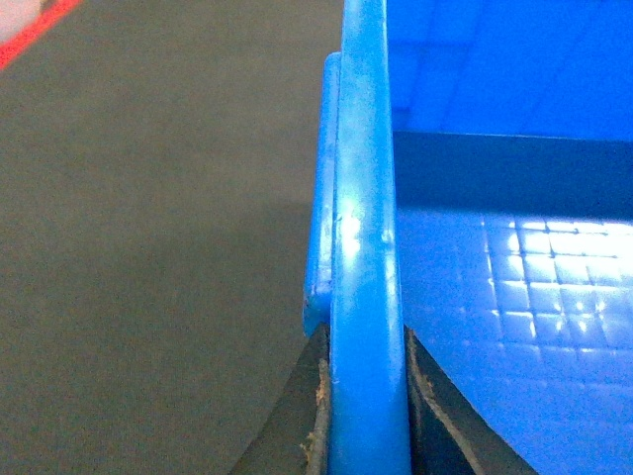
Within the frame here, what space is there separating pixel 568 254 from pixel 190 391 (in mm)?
274

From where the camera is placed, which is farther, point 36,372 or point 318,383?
point 36,372

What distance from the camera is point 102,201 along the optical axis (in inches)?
15.73

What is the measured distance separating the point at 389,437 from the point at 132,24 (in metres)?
0.816

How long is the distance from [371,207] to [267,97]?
48.1 centimetres

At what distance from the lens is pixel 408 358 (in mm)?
81

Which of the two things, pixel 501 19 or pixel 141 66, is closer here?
pixel 501 19

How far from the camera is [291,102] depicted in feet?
1.718

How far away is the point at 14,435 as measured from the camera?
254 millimetres

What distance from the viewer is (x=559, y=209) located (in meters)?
0.291

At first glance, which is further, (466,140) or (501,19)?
(466,140)

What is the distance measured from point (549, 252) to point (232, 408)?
23.8cm

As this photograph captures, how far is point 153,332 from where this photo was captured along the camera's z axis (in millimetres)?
303

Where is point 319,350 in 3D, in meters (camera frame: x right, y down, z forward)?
(-0.001, 0.022, 0.083)

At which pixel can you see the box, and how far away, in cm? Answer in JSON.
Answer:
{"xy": [361, 198], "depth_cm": 10.3}

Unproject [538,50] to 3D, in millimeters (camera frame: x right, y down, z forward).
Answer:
(132, -122, 247)

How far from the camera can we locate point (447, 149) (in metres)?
0.308

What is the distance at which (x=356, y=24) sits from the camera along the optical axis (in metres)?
0.139
